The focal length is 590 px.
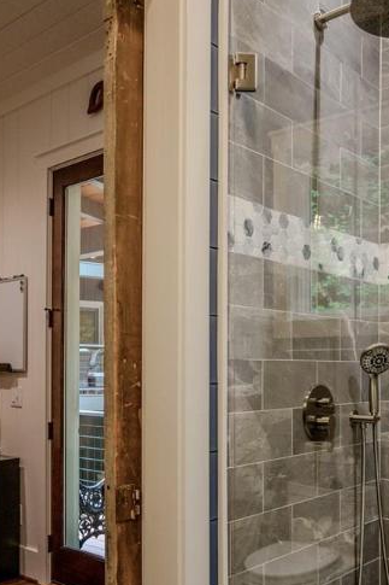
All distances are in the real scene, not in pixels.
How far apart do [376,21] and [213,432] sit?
1422 mm

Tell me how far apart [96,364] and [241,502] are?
212 cm

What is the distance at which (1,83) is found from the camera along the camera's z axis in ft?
12.9

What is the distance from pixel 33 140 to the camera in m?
3.84

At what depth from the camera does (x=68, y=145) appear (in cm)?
359

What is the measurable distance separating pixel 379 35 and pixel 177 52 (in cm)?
88

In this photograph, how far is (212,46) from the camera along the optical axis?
1594 millimetres

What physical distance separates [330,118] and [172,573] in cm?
143

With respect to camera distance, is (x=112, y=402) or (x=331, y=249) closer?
(x=112, y=402)

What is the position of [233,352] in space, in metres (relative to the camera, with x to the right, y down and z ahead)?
(0.10, 0.16, 1.55)

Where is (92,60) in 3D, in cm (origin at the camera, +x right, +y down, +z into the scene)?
(-56, -126, 345)

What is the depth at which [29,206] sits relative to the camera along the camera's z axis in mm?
3837

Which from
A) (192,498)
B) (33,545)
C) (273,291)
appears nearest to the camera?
(192,498)

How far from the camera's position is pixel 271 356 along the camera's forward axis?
1.66 metres

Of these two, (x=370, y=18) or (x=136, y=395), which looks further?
(x=370, y=18)

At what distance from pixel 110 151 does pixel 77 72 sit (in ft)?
7.38

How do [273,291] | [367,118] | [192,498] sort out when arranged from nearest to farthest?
1. [192,498]
2. [273,291]
3. [367,118]

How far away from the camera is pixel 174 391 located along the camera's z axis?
4.62 feet

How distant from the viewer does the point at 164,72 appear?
1.53 meters

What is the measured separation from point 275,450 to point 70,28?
266 centimetres

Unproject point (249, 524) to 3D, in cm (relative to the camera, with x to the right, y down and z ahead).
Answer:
(15, 63, 155)

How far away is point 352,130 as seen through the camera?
200cm

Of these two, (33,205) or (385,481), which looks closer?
(385,481)
